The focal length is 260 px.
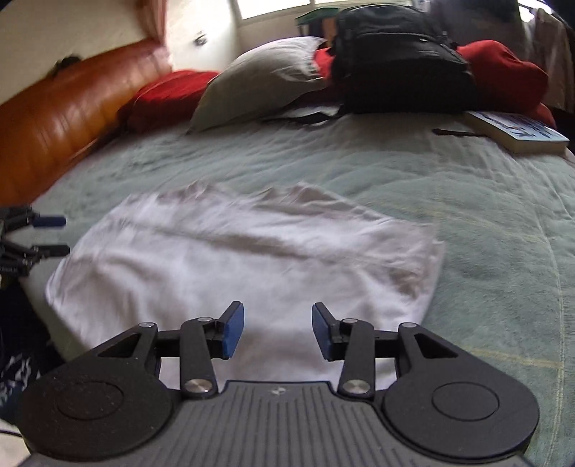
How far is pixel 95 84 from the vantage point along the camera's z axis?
1005mm

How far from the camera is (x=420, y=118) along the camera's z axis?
0.48 m

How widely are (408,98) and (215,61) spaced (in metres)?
2.15

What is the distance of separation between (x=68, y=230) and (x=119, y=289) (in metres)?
0.33

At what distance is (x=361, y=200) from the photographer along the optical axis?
0.29 metres

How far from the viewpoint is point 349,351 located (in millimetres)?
75

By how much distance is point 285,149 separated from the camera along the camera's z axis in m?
0.46

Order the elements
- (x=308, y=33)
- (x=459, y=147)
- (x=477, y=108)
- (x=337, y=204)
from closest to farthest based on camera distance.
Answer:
(x=337, y=204) → (x=459, y=147) → (x=477, y=108) → (x=308, y=33)

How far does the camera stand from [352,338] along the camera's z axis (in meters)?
0.08

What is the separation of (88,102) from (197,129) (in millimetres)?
903

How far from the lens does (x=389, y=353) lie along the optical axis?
0.09 metres

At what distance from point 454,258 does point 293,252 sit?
6.02 inches

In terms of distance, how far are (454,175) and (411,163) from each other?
0.07 m

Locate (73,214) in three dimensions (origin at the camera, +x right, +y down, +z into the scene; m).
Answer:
(-0.499, -0.080, 0.507)

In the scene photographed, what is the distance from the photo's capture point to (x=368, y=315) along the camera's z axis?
18.6cm

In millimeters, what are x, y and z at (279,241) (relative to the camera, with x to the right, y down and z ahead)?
(1, -6, 268)

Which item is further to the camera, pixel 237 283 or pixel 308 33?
pixel 308 33

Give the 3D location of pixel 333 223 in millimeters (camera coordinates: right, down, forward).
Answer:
(56, -24, 267)

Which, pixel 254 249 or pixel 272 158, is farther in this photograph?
pixel 272 158

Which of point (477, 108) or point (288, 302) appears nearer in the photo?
point (288, 302)

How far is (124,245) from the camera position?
1.088 ft

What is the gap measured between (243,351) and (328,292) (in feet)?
0.27

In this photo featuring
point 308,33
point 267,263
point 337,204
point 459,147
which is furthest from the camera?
point 308,33
